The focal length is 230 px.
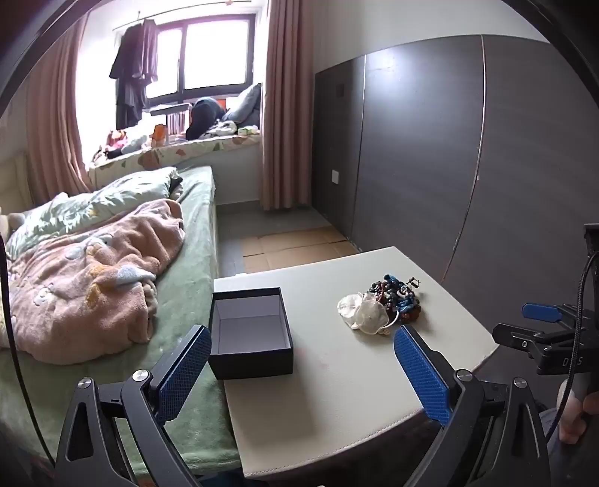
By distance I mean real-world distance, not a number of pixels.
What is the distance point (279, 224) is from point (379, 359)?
148.9 centimetres

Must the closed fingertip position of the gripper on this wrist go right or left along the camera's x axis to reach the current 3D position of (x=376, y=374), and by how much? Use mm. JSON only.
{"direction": "right", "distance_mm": 103}

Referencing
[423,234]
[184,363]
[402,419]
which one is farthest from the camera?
[423,234]

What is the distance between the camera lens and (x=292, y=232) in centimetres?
158.9

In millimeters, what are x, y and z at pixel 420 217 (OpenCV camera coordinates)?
(499, -183, 864)

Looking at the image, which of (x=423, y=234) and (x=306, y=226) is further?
(x=306, y=226)

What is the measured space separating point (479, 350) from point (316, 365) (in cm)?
27.6

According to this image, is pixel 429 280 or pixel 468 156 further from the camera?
pixel 468 156

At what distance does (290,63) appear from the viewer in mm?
1199

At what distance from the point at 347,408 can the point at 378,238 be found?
1053mm

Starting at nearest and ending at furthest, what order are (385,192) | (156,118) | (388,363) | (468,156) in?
(388,363), (468,156), (385,192), (156,118)

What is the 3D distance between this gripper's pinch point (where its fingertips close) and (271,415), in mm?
180

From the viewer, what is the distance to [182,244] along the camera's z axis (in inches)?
21.35

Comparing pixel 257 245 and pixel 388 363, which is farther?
pixel 257 245

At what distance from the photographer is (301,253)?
4.465ft

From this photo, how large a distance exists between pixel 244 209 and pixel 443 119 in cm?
161.2

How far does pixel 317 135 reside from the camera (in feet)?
5.316

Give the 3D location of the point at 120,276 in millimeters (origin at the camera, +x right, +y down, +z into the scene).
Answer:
(-313, 27, 310)

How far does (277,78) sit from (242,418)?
1.789m

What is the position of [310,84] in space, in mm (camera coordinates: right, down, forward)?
(71, -1339, 1384)

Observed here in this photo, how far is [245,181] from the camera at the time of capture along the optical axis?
1.760 meters

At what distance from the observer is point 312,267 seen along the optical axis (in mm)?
485

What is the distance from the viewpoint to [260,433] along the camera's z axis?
0.205m

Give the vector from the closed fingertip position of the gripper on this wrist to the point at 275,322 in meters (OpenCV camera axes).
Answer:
(-0.039, 0.062, 0.220)

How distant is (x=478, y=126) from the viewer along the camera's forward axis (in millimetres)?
483

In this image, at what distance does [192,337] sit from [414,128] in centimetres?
102.5

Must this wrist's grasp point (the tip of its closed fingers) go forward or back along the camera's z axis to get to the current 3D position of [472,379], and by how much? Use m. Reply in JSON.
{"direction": "back", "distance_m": 0.073}
